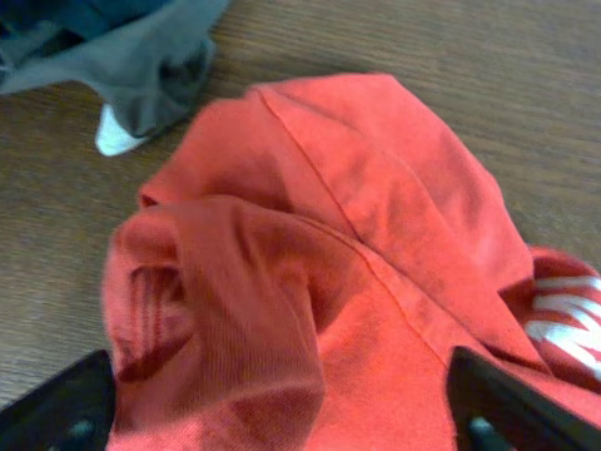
The separation between the fingertips and the red cloth @ [321, 257] measures 5cm.
